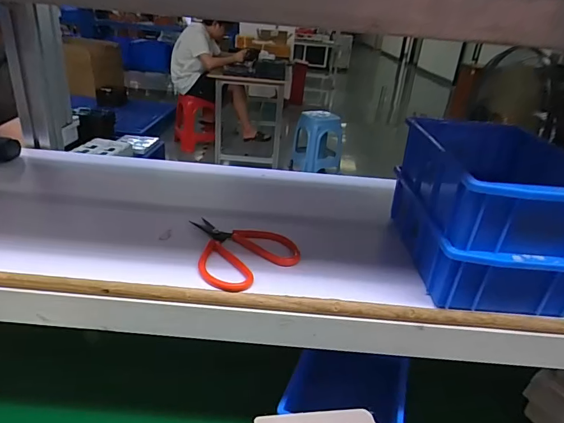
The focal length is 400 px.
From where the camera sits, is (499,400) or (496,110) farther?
(496,110)

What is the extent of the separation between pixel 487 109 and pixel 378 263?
0.735 m

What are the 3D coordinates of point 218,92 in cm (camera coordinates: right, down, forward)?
(-42.3, -79.5, 270.0)

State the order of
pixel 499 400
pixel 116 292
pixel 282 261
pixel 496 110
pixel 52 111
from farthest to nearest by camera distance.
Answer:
pixel 496 110 > pixel 52 111 > pixel 499 400 > pixel 282 261 > pixel 116 292

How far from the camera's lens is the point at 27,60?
565 millimetres

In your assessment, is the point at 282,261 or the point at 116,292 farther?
the point at 282,261

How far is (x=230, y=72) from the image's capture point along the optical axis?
2651 millimetres

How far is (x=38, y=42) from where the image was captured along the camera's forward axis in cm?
56.4

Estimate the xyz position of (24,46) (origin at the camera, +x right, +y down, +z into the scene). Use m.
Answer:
(-0.354, -0.228, 0.555)

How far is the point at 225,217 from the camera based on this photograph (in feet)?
2.293

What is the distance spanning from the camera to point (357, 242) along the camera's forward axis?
58.4 cm

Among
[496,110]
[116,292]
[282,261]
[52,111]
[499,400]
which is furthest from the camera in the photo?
[496,110]

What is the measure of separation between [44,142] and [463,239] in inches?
23.63

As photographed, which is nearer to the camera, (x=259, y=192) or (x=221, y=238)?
(x=221, y=238)

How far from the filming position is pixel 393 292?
53.6cm

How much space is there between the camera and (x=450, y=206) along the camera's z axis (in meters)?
0.336

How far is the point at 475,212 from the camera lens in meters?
0.306

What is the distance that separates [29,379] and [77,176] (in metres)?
0.298

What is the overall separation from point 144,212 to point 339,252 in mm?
333

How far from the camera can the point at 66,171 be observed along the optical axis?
2.020 feet

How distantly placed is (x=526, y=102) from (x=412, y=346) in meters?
0.745

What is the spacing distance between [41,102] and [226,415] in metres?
0.595

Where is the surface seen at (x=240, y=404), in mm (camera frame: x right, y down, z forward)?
(-72, 339, 706)
